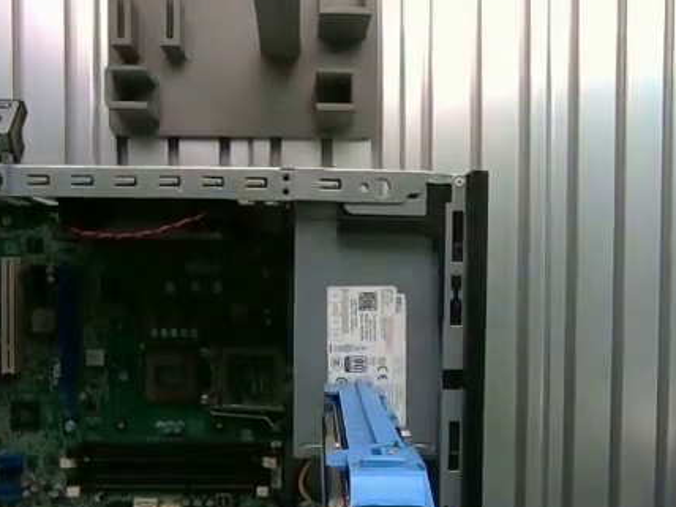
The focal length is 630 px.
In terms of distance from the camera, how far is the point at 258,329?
467mm

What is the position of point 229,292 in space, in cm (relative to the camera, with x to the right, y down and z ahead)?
(-8.1, 3.0, 46.9)

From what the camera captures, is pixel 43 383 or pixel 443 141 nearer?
pixel 43 383

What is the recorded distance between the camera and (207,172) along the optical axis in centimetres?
32.3

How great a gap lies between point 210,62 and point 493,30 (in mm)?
226

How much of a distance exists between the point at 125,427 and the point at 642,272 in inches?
16.92

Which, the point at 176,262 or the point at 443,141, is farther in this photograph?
the point at 443,141

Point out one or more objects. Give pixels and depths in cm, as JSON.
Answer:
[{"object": "disk", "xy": [375, 469], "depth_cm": 14.6}]

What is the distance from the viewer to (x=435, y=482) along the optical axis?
1.083 feet

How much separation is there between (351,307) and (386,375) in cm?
4.2

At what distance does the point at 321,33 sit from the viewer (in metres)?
0.492

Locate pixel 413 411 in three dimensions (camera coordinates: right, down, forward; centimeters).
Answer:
(4.1, 8.7, 33.6)

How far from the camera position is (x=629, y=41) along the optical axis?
20.55 inches

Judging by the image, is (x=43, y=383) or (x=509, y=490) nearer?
(x=43, y=383)

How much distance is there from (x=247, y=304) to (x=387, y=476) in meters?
0.339

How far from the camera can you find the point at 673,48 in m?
0.524

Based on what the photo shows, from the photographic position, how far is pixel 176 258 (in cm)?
47.1

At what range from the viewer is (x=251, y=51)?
497 mm
